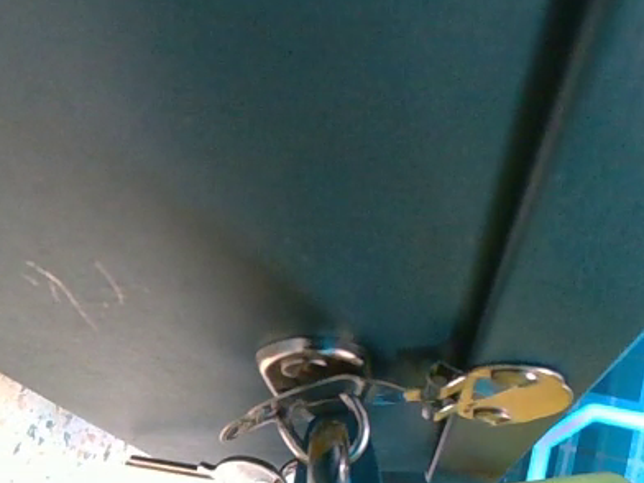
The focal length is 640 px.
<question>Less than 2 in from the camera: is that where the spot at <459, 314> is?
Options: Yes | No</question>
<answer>No</answer>
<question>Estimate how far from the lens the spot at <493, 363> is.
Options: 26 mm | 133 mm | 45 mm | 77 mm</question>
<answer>77 mm</answer>
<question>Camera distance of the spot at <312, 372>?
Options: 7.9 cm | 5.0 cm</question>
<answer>7.9 cm</answer>
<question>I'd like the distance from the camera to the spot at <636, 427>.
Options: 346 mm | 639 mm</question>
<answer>639 mm</answer>
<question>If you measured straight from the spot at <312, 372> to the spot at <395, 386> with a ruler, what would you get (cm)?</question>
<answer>1.2 cm.</answer>
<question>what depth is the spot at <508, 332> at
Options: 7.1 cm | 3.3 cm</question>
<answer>7.1 cm</answer>
